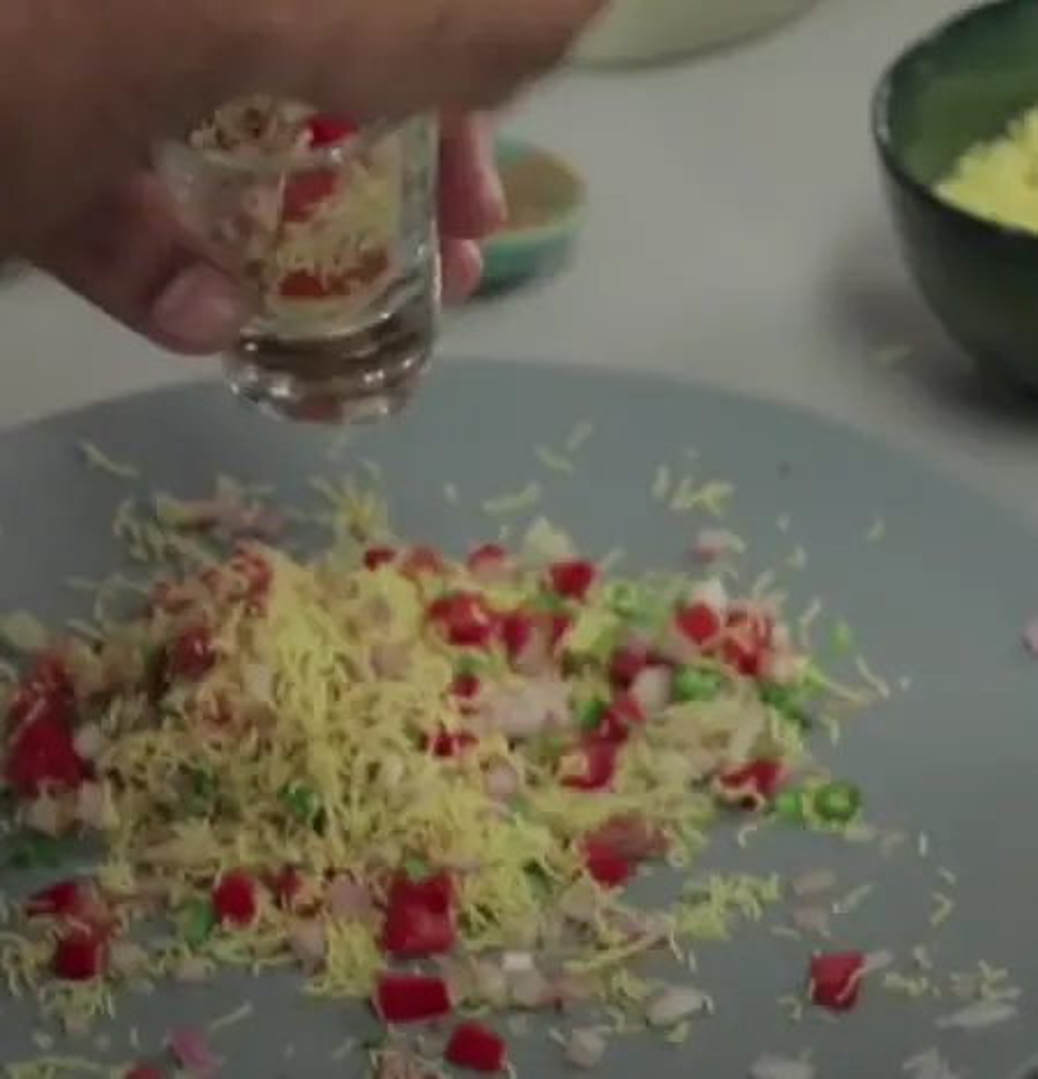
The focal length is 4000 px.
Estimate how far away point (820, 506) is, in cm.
78.5
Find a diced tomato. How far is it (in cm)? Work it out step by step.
Position in the image: (409, 997)
Endpoints: (374, 997), (448, 997)
Span in the image = 448 - 374 = 74 px
True span: about 1.3 cm
Depth = focal length * true span / span in the image = 4000 * 1.3 / 74 = 70.3 cm
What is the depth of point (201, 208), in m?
0.67
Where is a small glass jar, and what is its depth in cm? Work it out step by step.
Position in the image: (319, 254)
Endpoints: (268, 102), (374, 418)
Span in the image = sqrt((374 - 268)^2 + (418 - 102)^2) = 333 px
True span: about 5.6 cm
Depth = focal length * true span / span in the image = 4000 * 5.6 / 333 = 67.3 cm
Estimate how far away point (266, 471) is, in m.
0.80
